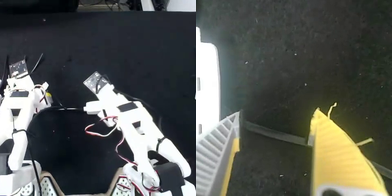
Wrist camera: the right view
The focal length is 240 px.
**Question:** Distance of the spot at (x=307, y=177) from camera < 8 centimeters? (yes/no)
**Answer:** no

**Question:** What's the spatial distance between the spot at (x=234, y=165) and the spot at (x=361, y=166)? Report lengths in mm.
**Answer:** It comes to 79 millimeters.

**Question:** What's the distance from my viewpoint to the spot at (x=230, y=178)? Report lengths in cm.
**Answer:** That's 14.5 centimeters.

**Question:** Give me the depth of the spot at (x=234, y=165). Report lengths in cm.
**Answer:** Roughly 14.4 centimeters.

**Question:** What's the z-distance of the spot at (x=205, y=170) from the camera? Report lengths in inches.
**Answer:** 3.4 inches.

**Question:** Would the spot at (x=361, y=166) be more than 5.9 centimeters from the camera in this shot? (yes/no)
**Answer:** yes

